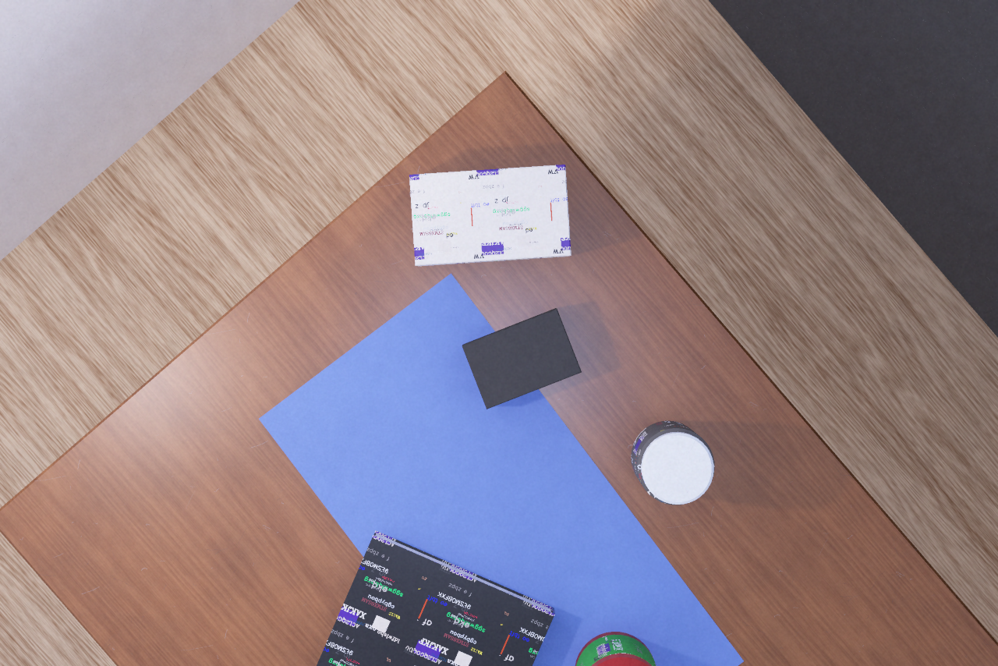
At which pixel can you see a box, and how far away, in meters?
(490, 215), 1.629 meters

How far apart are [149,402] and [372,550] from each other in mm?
225

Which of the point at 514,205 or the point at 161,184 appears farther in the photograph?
the point at 161,184

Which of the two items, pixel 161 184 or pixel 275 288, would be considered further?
pixel 161 184

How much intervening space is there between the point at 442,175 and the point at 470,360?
152 millimetres

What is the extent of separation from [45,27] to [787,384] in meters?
1.108

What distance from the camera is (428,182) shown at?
162.8 cm

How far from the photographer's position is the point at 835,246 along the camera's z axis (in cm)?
252.0

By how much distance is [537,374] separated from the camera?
1.662 meters

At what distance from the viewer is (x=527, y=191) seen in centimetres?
162.8

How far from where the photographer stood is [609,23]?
8.248 feet

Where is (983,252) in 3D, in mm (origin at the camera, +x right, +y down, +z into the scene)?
(524, -87, 2223)

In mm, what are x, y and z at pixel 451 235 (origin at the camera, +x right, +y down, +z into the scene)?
(-38, -78, 1629)

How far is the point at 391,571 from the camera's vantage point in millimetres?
1677

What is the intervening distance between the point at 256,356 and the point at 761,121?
1004mm

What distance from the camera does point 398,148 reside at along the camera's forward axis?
8.264 ft

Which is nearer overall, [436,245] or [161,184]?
[436,245]

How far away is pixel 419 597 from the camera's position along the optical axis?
1677 mm
